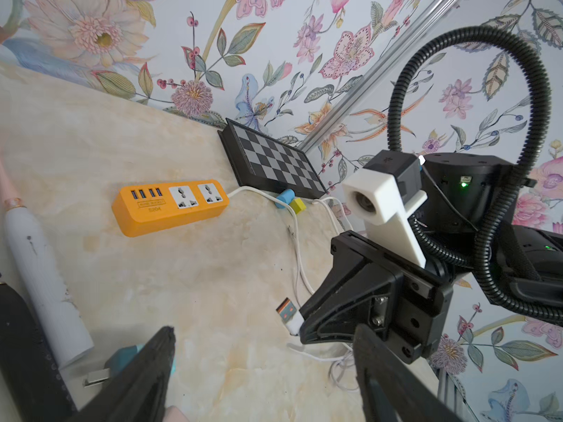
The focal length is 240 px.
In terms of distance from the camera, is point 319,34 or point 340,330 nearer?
point 340,330

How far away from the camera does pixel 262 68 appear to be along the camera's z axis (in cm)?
52.7

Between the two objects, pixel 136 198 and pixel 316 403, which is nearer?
pixel 136 198

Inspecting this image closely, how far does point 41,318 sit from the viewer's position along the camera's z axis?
0.564ft

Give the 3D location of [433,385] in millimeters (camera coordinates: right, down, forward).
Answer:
(351, 381, 586)

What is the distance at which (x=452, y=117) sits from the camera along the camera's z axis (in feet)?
2.139

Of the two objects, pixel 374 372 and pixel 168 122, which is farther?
pixel 168 122

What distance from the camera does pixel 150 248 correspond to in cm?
27.6

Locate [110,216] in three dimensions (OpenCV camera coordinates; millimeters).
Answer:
(-199, 5, 262)

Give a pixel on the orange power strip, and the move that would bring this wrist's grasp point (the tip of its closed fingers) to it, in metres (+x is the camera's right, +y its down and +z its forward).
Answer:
(169, 206), offset (-0.136, -0.054, 0.195)

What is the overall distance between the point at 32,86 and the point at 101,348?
1.031ft

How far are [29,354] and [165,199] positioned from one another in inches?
6.95

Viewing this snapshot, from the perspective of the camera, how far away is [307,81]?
63.5 centimetres

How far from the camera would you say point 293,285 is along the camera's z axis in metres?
0.427

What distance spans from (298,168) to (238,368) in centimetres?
48.8

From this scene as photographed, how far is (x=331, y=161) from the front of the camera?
848 mm

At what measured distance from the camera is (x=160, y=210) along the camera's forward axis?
10.93 inches

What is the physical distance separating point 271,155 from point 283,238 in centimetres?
20.6
